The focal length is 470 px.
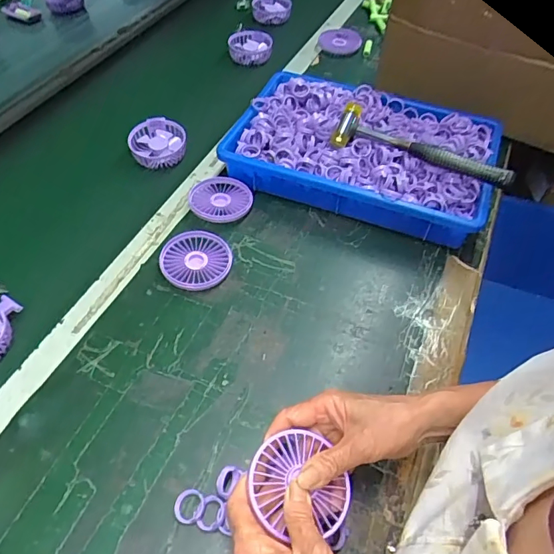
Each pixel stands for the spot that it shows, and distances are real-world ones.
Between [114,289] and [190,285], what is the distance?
0.314 feet

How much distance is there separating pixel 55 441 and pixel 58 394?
1.88 inches

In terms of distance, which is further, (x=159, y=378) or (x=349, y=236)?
(x=349, y=236)

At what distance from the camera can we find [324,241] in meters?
0.635

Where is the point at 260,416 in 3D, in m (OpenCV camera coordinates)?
(-0.017, 0.143, 0.480)

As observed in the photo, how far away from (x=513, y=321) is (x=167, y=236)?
0.952m

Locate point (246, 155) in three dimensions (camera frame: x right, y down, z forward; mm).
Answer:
(-43, -175, 673)

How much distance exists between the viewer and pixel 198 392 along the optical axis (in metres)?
0.493

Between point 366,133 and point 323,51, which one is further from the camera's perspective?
point 323,51

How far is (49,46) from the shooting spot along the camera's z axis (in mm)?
1063

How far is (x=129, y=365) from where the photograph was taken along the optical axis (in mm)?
507

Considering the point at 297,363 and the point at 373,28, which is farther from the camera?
the point at 373,28

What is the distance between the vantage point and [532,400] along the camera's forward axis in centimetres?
32.1

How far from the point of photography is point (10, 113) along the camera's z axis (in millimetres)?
830

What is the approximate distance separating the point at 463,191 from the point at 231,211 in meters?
0.310

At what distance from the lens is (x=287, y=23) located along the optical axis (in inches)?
43.76

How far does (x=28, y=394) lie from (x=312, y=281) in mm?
339

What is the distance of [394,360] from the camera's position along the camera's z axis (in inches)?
20.84

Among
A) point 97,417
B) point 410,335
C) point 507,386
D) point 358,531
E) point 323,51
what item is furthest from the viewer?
point 323,51

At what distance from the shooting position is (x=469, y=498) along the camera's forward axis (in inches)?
11.90

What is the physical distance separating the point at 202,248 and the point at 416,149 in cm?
31.1

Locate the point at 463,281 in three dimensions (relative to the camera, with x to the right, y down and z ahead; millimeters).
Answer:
(239, 6, 600)

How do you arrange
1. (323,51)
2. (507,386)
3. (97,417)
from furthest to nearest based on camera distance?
1. (323,51)
2. (97,417)
3. (507,386)
